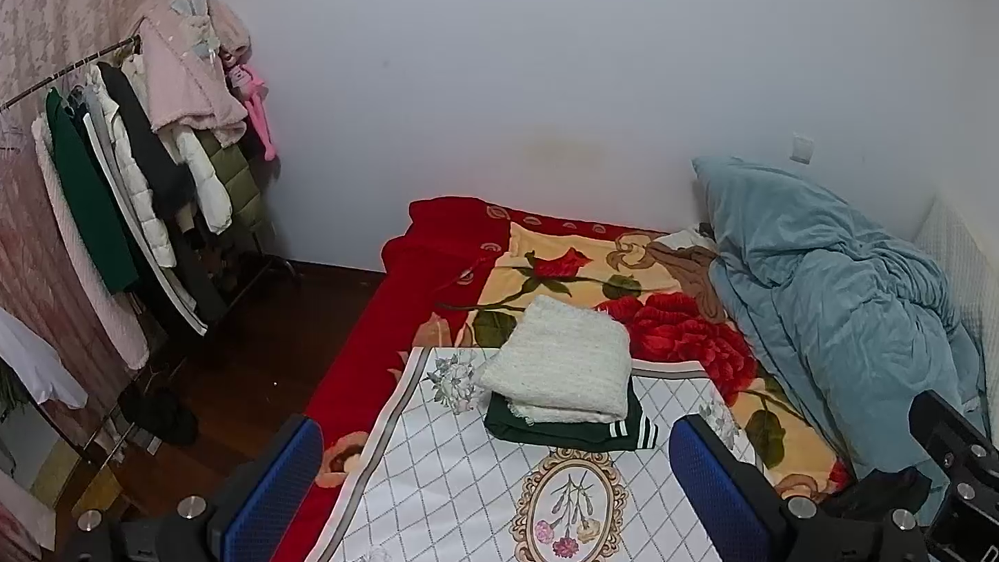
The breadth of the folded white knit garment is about 0.292 metres.
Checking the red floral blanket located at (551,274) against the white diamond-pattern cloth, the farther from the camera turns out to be the red floral blanket.
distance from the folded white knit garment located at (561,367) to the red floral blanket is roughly 0.461 metres
